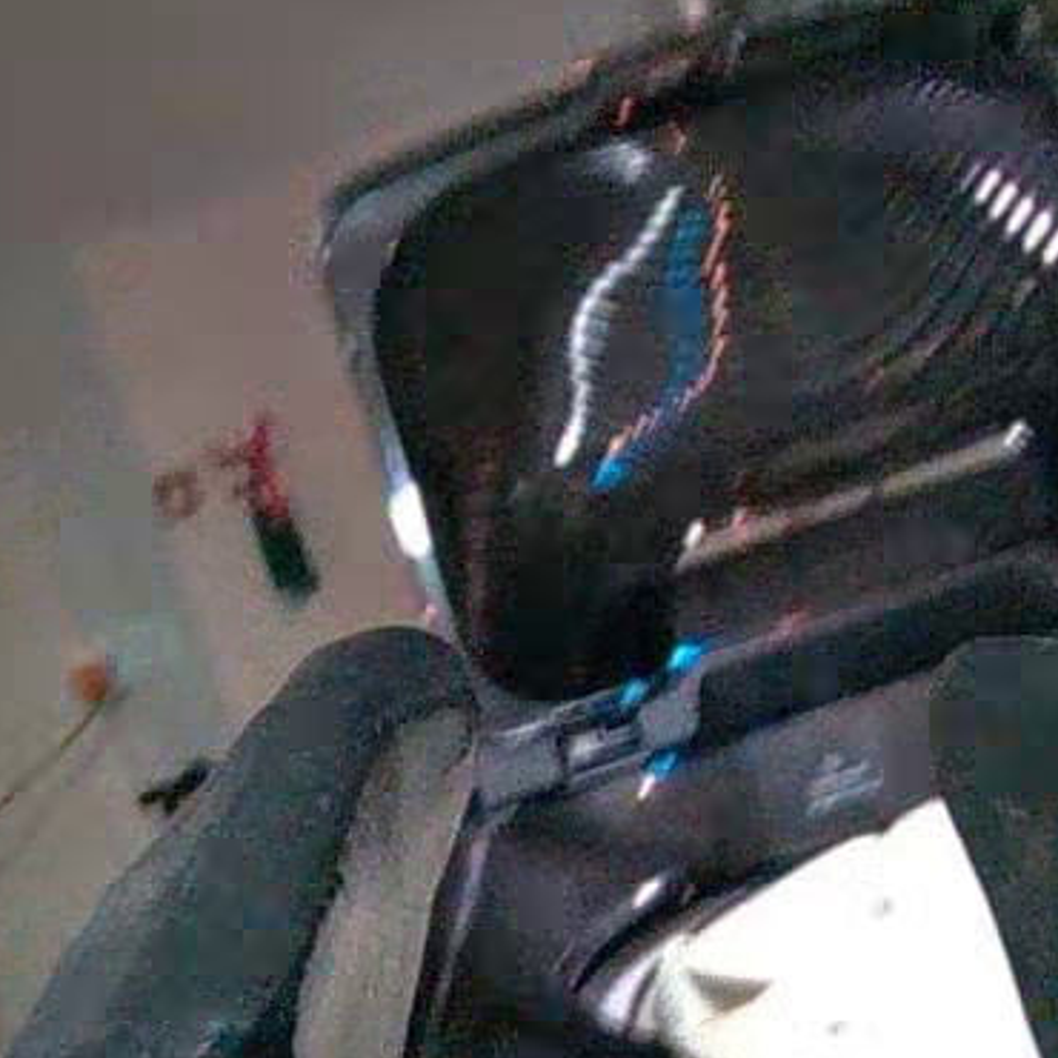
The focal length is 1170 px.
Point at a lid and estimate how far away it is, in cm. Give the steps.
Pixel: (687, 321)
Opposite edges: (662, 43), (845, 603)
Size in pixels = sqrt((845 - 662)**2 + (603 - 43)**2) = 589 px
Actual size ~ 31.5 cm
Distance from the camera = focal length * actual size / size in pixels = 1170 * 31.5 / 589 = 62.6 cm
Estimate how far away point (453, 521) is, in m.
0.62
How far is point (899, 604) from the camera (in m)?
0.64
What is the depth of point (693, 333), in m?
0.61
